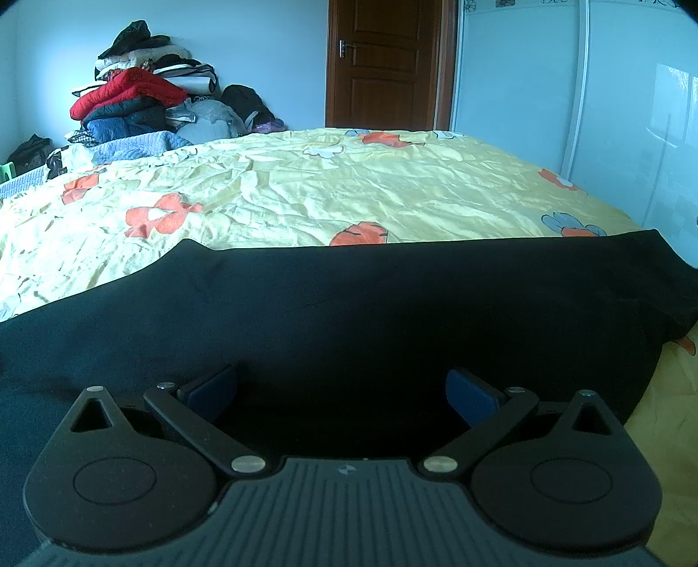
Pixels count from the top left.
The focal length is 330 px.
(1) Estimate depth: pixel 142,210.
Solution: 30.5cm
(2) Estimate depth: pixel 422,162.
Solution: 44.0cm
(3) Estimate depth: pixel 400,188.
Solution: 35.2cm
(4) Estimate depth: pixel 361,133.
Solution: 60.6cm
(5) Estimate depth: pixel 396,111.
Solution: 222.0cm
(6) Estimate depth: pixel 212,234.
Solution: 26.1cm
